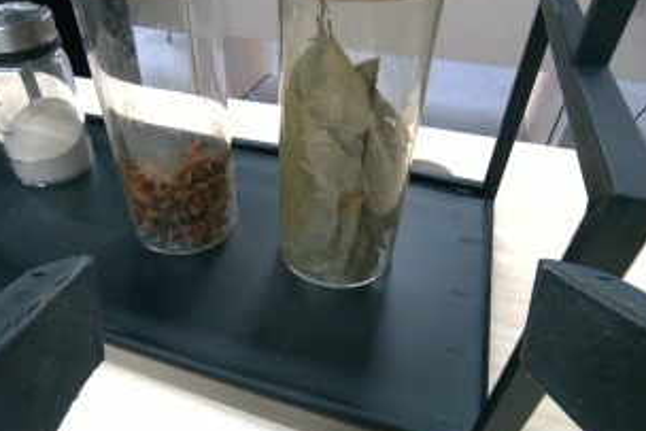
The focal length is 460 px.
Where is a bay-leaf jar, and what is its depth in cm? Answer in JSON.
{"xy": [355, 32], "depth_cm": 16.8}
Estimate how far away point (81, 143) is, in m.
0.333
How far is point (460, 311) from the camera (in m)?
0.236
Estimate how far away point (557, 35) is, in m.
0.177
